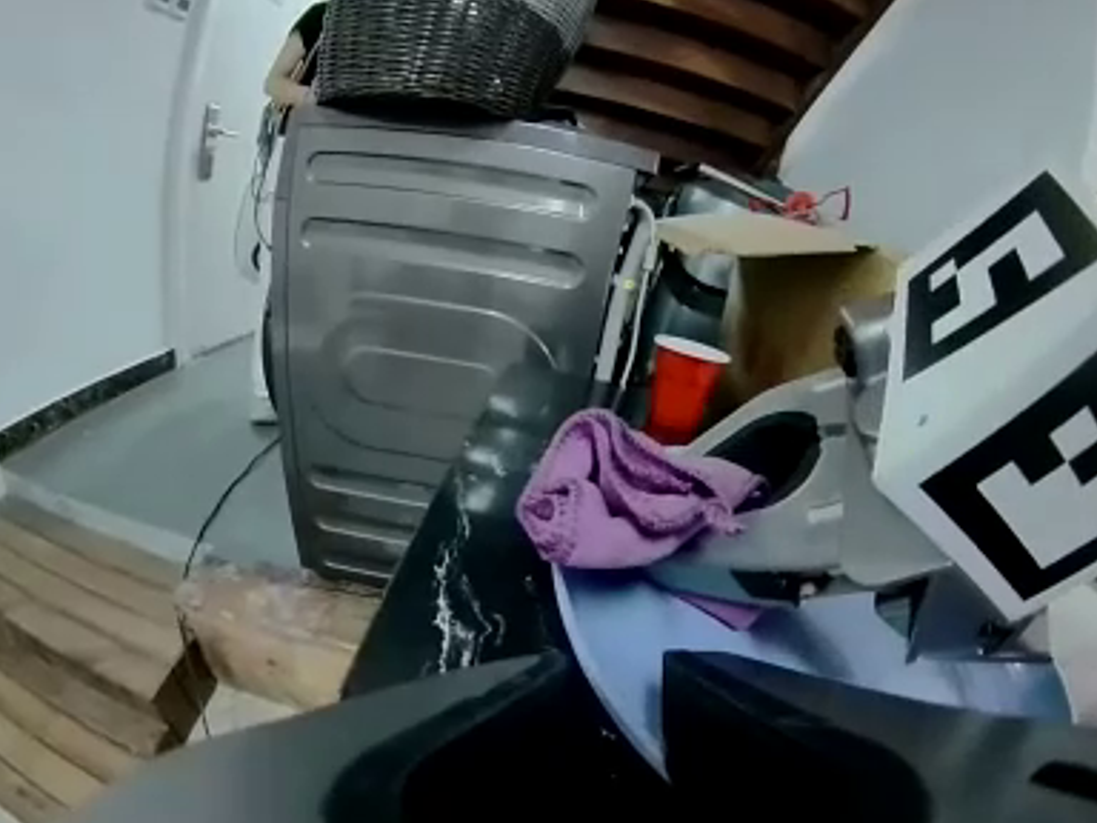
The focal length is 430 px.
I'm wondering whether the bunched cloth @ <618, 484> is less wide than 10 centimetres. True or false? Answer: true
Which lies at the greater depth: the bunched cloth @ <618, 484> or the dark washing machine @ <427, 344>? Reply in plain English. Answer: Comparing the dark washing machine @ <427, 344> and the bunched cloth @ <618, 484>, the more distant object is the dark washing machine.
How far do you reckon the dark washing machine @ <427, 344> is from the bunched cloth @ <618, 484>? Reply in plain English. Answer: The Euclidean distance from the dark washing machine @ <427, 344> to the bunched cloth @ <618, 484> measures 55.6 centimetres.
